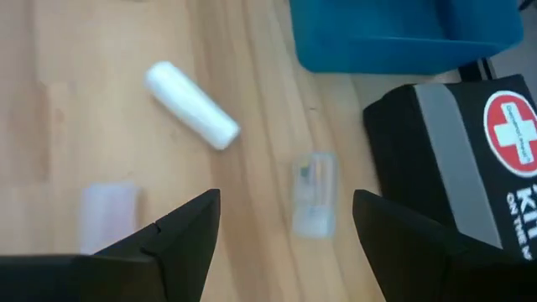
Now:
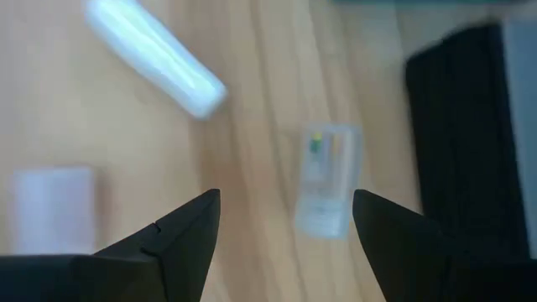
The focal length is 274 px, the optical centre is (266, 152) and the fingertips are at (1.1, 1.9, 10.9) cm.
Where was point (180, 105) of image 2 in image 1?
[204, 139]
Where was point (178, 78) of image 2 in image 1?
[205, 118]
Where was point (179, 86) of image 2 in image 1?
[206, 124]
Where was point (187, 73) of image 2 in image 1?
[212, 115]
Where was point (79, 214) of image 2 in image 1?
[121, 222]
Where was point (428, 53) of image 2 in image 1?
[376, 105]
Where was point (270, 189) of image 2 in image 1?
[271, 204]
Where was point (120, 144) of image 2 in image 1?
[157, 167]
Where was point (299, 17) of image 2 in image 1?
[288, 81]
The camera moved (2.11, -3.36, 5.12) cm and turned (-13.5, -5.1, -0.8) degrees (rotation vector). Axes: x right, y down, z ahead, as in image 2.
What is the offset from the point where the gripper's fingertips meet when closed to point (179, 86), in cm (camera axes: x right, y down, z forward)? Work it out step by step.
Match in image 1: (206, 124)
Lens distortion: small
Without the rotation = (206, 124) rotated by (13.5, 5.1, 0.8) degrees = (230, 56)
Shift in x = 230 − 179 = 51 px
Pixels from centre = 230 − 266 = -36 px
Depth = (focal length × move right − pixels from centre × move ahead) / shift = (274 × 2.11 − (-36) × 5.12) / 51 = (578.14 − (-184.32)) / 51 = 762.46 / 51 = 15.0 cm
Right of the camera = (x − centre x) × depth / focal length = (179 − 266) × 15.0 / 274 = -4.8 cm
Down from the camera = (y − centre y) × depth / focal length = (86 − 152) × 15.0 / 274 = -3.6 cm
From the fingertips = (right, down, depth) − fingertips = (-4.8, -3.6, 15.0) − (1.1, 1.9, 10.9) = (-5.9, -5.5, 4.1) cm
Is that point where the fingertips would close? no
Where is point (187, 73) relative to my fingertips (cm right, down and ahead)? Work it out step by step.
Match in image 1: (212, 115)
Lens distortion: small
Without the rotation = (212, 115) rotated by (13.5, 5.1, 0.8) degrees = (236, 46)
Shift in x = 236 − 187 = 49 px
Pixels from centre = 236 − 266 = -30 px
Depth = (focal length × move right − pixels from centre × move ahead) / shift = (274 × 2.11 − (-30) × 5.12) / 49 = (578.14 − (-153.6)) / 49 = 731.74 / 49 = 14.9 cm
Right of the camera = (x − centre x) × depth / focal length = (187 − 266) × 14.9 / 274 = -4.3 cm
Down from the camera = (y − centre y) × depth / focal length = (73 − 152) × 14.9 / 274 = -4.3 cm
From the fingertips = (right, down, depth) − fingertips = (-4.3, -4.3, 14.9) − (1.1, 1.9, 10.9) = (-5.4, -6.2, 4.0) cm
Is that point where the fingertips would close? no
